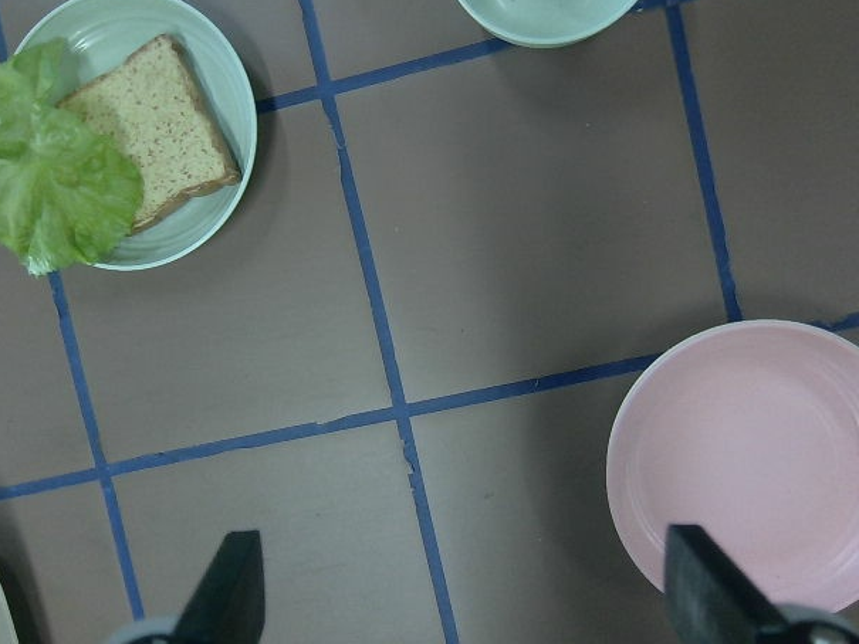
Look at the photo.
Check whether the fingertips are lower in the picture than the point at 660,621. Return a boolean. false
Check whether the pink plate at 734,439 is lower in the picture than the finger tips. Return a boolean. false
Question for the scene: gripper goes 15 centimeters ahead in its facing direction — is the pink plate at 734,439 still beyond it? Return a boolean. true
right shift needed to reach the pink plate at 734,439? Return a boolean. true
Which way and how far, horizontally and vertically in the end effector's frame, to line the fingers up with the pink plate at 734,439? right: 21.0 centimeters; down: 6.7 centimeters
